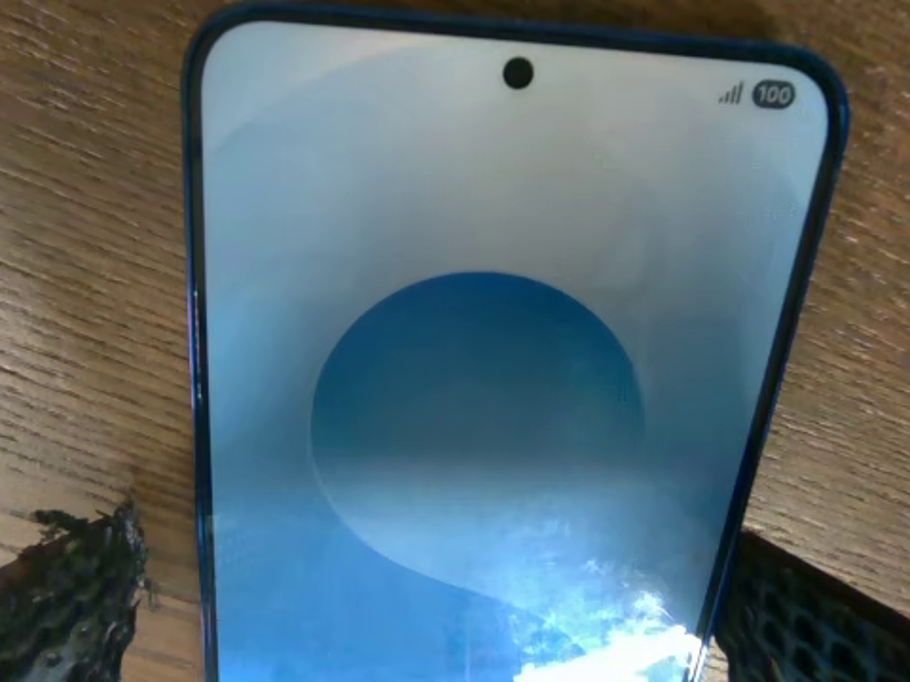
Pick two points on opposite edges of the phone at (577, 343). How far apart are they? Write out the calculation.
Physical size: about 7.9 cm
Endpoints: (192, 343), (787, 343)
Apparent size = 787 - 192 = 595 px
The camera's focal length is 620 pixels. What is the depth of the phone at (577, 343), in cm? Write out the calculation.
Depth = focal length * physical size / apparent size = 620 * 7.9 / 595 = 8.2 cm
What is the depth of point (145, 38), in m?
0.078
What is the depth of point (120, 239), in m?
0.085
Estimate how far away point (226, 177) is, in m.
0.074
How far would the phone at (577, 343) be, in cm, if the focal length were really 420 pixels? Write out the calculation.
Depth = focal length * physical size / apparent size = 420 * 7.9 / 595 = 5.6 cm
